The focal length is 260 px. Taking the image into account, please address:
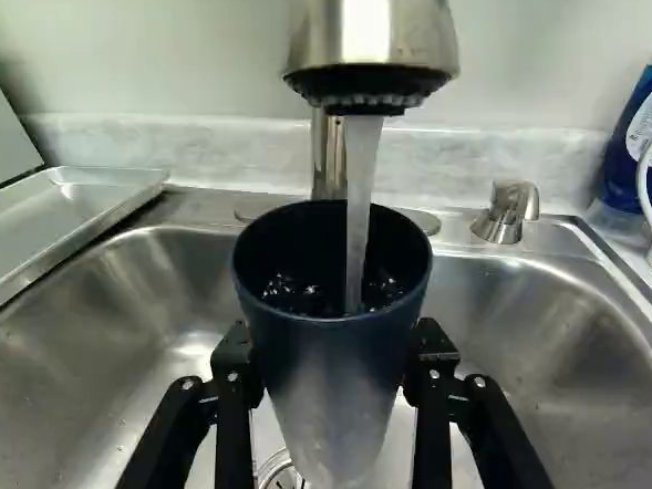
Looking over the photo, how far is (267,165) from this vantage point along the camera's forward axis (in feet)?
1.326

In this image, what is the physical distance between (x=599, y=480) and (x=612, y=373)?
3.63 inches

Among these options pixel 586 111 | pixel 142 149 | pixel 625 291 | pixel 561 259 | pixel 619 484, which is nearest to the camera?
pixel 619 484

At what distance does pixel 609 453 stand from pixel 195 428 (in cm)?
33.0

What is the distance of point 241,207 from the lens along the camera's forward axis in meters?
0.358

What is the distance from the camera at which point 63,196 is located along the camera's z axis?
43.1cm

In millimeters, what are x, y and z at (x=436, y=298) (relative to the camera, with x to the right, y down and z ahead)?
(134, 66, 315)

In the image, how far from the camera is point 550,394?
273 millimetres

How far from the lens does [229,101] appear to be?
38.9 centimetres

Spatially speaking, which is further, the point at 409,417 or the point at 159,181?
the point at 159,181

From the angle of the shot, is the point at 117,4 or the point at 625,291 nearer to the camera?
the point at 625,291

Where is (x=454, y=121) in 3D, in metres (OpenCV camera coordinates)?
(0.168, -0.160, 0.351)

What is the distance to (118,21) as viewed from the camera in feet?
1.172

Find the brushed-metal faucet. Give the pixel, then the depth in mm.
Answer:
(373, 41), 63 mm

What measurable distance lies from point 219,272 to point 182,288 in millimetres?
71

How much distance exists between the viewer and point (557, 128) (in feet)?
1.079

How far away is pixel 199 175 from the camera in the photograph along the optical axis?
0.433m

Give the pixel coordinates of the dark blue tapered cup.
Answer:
(332, 318)
